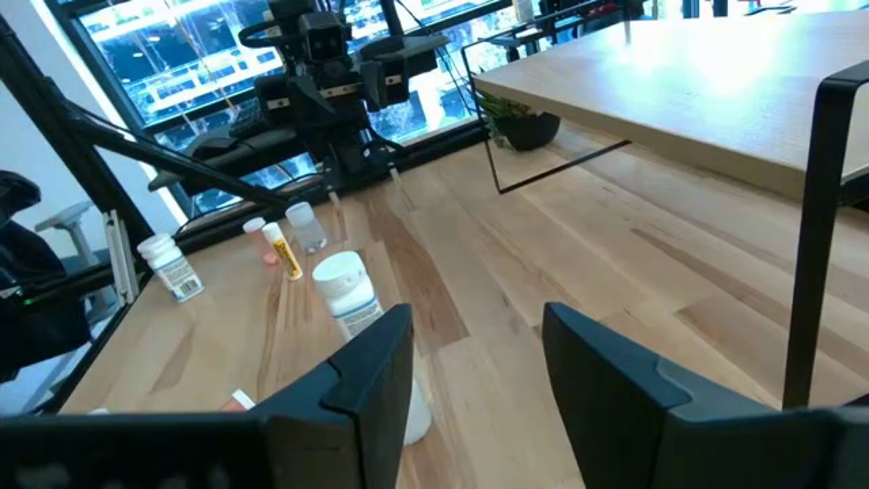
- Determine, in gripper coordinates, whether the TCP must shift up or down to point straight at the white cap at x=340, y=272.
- Go down.
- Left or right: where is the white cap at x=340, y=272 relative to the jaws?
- For the white cap at x=340, y=272, it's left.
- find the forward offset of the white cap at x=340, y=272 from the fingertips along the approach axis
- Around 0.211 m forward.
